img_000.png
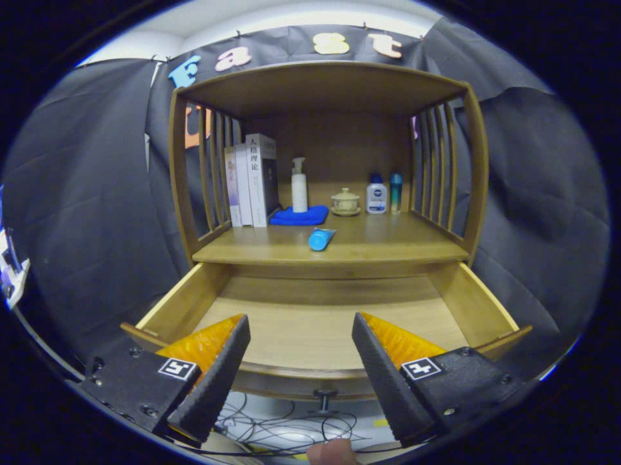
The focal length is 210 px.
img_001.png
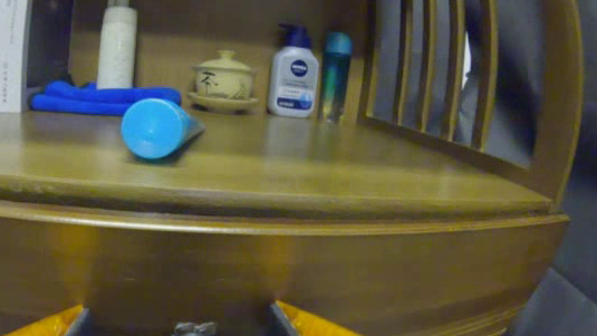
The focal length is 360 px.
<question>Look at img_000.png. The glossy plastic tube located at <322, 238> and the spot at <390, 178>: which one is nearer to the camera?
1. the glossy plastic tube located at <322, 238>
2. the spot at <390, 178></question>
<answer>1.</answer>
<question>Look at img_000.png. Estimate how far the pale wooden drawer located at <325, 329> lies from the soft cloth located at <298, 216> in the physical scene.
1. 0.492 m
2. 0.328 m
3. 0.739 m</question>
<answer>2.</answer>
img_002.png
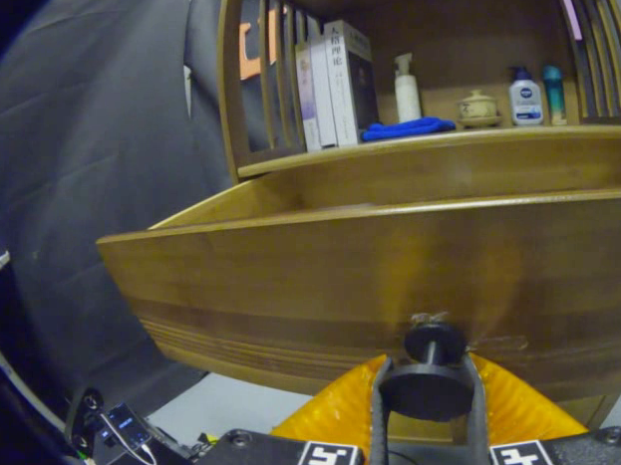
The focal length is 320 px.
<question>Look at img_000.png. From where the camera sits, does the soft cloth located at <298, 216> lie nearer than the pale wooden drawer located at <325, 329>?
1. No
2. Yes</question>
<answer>1.</answer>
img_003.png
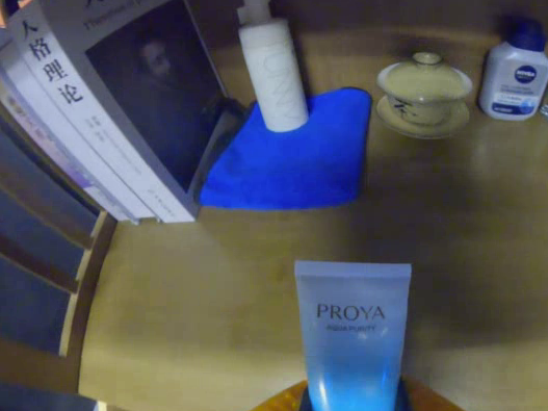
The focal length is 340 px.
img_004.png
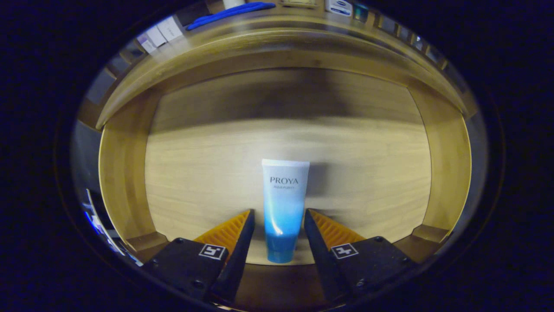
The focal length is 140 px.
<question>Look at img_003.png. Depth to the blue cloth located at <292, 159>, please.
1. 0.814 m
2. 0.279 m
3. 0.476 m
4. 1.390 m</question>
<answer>2.</answer>
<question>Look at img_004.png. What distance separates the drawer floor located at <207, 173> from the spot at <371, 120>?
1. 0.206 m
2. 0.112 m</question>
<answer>1.</answer>
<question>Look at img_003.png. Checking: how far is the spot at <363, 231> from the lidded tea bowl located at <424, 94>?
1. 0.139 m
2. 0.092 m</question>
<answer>1.</answer>
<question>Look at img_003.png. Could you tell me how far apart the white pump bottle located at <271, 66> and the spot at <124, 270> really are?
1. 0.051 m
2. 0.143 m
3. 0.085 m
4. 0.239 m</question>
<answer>4.</answer>
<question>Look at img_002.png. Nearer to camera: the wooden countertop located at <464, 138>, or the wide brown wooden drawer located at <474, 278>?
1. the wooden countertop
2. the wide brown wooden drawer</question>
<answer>2.</answer>
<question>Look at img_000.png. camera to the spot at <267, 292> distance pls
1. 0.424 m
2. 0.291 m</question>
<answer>1.</answer>
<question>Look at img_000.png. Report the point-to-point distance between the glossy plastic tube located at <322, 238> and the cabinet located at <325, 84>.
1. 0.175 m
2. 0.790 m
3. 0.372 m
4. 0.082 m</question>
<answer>3.</answer>
